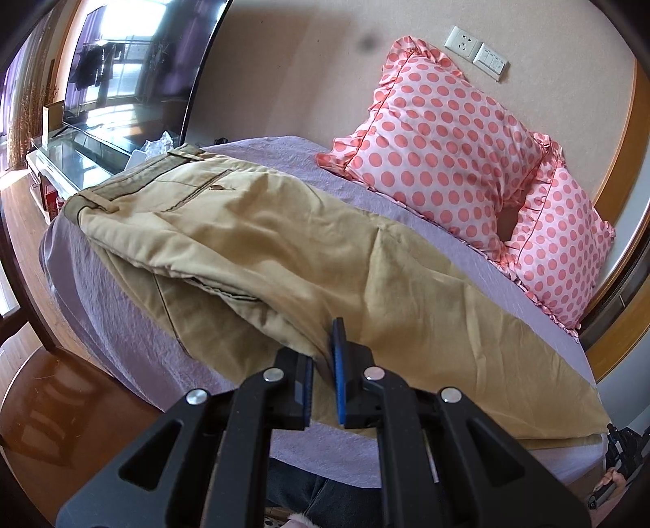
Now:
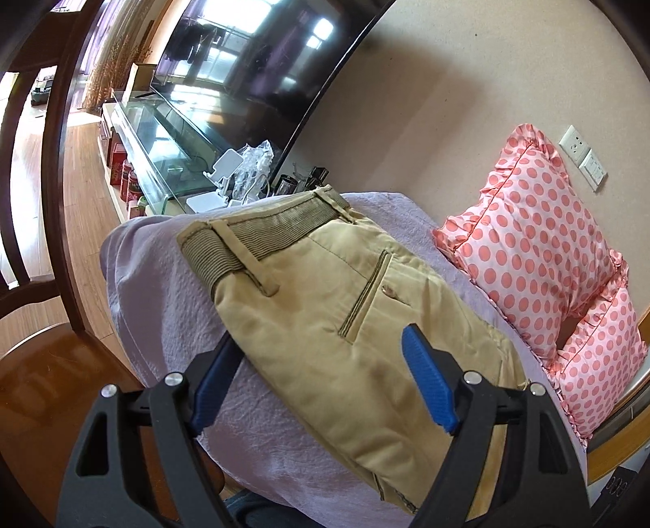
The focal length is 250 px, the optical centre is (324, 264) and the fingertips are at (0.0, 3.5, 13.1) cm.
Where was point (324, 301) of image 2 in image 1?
[153, 208]
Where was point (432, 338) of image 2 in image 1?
[259, 208]
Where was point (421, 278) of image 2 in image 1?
[258, 174]
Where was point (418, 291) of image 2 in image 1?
[248, 180]
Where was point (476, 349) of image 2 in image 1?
[330, 222]
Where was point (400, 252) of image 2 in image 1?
[246, 166]
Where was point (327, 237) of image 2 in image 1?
[169, 175]
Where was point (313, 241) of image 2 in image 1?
[157, 181]
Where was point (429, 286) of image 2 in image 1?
[268, 178]
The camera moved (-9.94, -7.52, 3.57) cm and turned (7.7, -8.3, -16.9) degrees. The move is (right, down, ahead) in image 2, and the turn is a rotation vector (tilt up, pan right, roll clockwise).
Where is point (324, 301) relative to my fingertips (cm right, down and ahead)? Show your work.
Match in image 1: (153, 208)
Lens distortion: too large to triangulate
Estimated depth: about 14.0 cm
Right of the camera = (x - centre x) * depth / focal length = (324 - 324) * 14.0 / 250 = 0.0 cm
Down from the camera = (y - centre y) * depth / focal length = (301 - 264) * 14.0 / 250 = 2.1 cm
Offset = (right, down, depth) - fingertips = (0.0, 2.1, 14.0) - (0.0, 3.5, 13.1) = (0.0, -1.4, 0.9) cm
Between the fingers? maybe
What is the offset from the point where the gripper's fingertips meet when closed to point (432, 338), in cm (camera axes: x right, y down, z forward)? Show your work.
Match in image 1: (259, 208)
Lens distortion: too large to triangulate
Estimated depth: about 16.6 cm
Right of the camera: about 8.0 cm
Down from the camera: about 5.4 cm
Offset = (right, down, depth) - fingertips = (8.0, 5.4, 16.6) - (0.0, 3.5, 13.1) = (8.0, 1.9, 3.5) cm
Between the fingers? no
